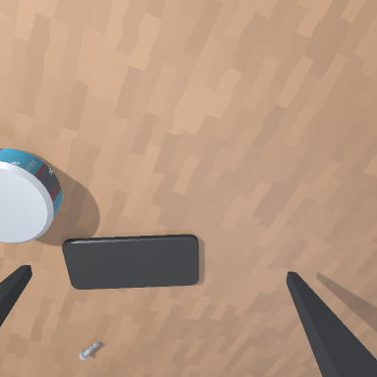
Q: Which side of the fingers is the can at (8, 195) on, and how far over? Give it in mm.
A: 140mm to the left
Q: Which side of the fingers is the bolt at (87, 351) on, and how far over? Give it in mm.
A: 116mm to the left
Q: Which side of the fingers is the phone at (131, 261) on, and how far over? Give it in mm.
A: 46mm to the left
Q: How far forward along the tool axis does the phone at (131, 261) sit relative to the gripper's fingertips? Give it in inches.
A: 7.2in
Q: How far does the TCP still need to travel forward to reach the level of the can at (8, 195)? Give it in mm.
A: 141mm
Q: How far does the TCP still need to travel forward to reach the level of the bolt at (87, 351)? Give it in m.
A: 0.194m
